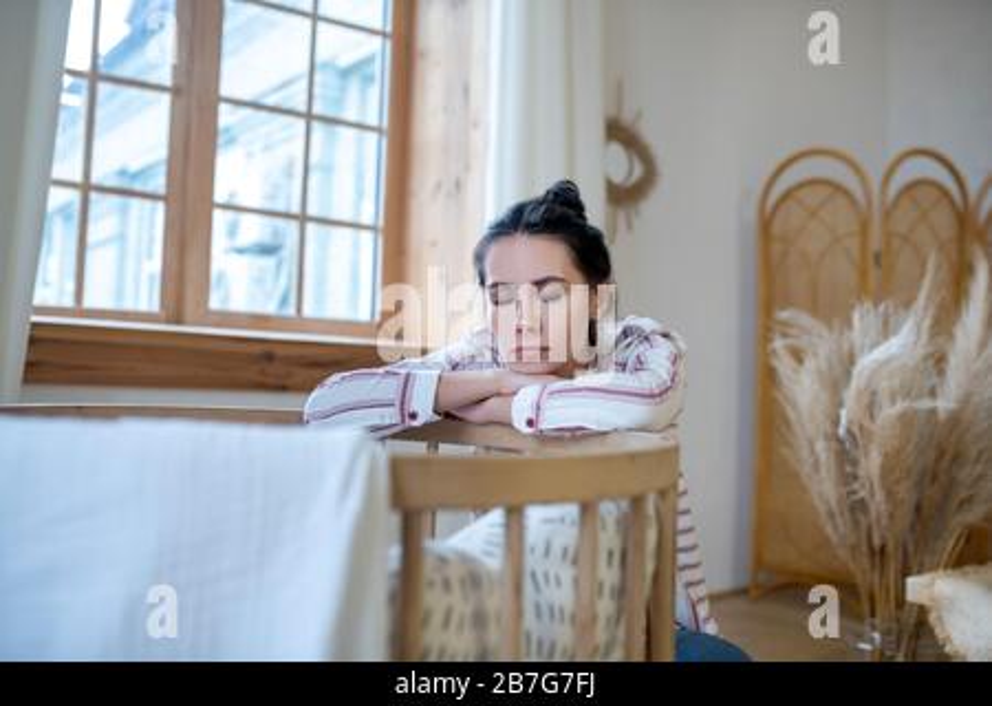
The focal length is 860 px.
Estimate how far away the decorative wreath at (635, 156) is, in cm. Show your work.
Endpoints: (618, 115), (617, 209)
True size ≈ 29.4 cm
Apparent size = √((618 - 617)² + (209 - 115)²) = 94 px
Distance = focal length × true size / apparent size = 860 × 29.4 / 94 = 269.0 cm
